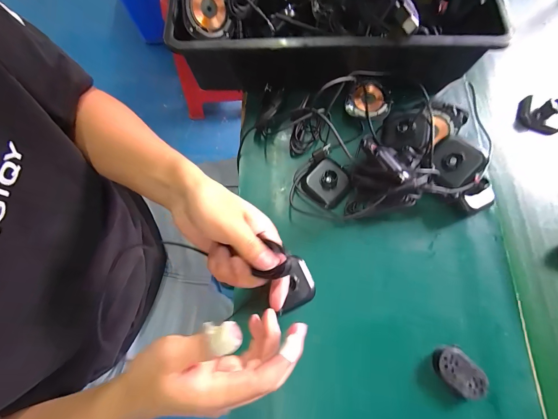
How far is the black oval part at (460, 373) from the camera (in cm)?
28.7
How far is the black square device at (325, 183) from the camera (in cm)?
35.0
